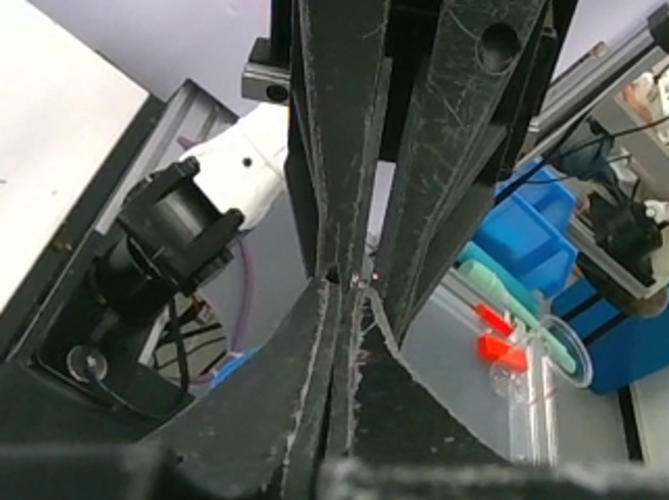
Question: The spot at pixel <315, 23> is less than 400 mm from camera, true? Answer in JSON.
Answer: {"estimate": true}

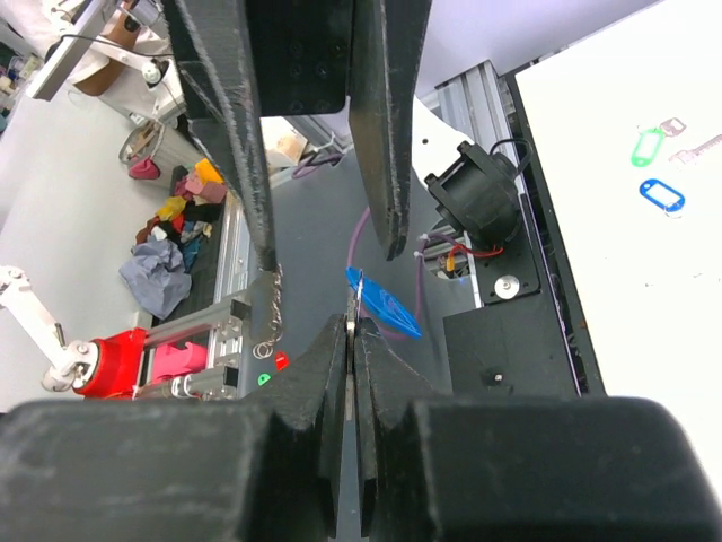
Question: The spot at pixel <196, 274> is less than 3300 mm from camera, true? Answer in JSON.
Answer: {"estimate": true}

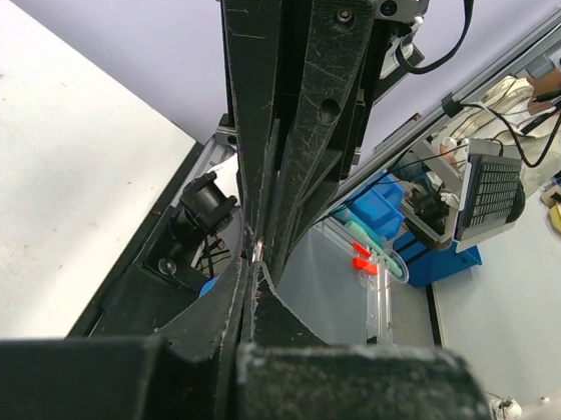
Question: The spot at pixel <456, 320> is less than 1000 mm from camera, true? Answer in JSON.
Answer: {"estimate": false}

